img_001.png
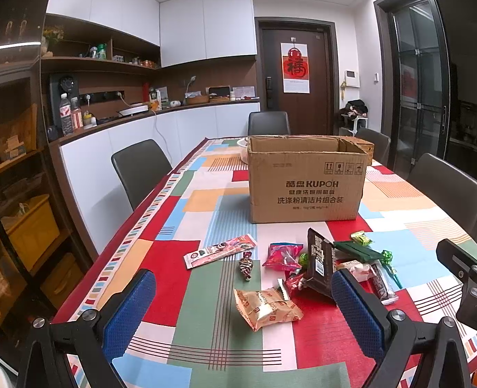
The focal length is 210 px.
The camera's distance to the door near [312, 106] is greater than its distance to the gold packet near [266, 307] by 222 cm.
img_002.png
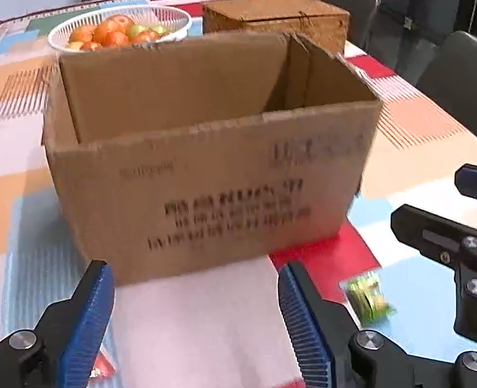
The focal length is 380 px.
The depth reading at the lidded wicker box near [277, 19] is 57 cm.
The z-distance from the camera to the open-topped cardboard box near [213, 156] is 23 cm.
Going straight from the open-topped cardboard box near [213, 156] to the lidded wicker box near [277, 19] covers 44 cm.
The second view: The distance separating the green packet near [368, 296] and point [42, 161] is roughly 39 cm.
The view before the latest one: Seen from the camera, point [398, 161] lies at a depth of 166 cm.
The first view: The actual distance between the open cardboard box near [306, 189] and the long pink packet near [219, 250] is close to 19 cm.
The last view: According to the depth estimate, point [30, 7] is 155 cm from the camera.
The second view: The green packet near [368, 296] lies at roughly 29 cm from the camera.
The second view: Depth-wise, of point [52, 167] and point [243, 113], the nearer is point [52, 167].
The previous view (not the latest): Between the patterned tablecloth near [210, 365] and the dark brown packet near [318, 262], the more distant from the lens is the dark brown packet.
